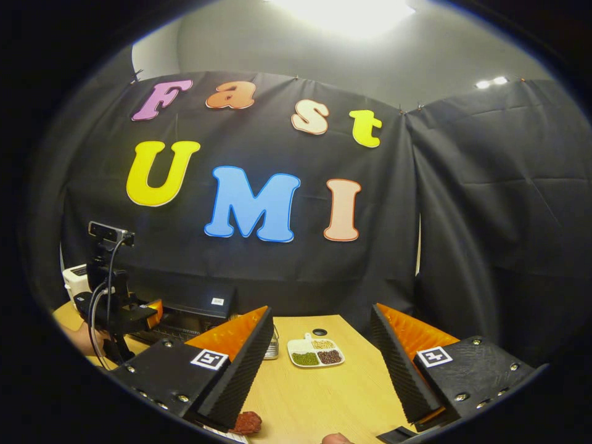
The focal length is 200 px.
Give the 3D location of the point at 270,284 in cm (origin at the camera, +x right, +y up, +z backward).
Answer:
(-9.9, -26.1, -69.7)

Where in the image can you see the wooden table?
[330, 394]

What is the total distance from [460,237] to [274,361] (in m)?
0.83

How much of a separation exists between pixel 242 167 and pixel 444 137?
3.136 feet

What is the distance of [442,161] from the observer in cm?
70.3

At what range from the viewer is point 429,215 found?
74.2cm

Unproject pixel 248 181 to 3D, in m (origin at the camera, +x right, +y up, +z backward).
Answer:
(-0.174, 0.166, -0.696)

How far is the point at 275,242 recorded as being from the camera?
71.5cm

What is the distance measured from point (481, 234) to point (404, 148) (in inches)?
24.71

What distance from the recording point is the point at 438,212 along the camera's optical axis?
0.70 meters

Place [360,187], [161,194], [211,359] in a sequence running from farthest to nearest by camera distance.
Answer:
[360,187], [161,194], [211,359]

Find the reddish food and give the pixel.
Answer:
(246,422)

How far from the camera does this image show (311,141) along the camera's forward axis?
765mm

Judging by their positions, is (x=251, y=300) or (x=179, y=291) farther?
(x=251, y=300)

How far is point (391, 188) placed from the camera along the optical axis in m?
0.83

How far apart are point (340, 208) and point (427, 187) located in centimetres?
45.0

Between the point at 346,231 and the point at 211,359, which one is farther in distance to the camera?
the point at 346,231

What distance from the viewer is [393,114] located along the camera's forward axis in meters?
0.92

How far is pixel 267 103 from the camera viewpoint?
29.03 inches
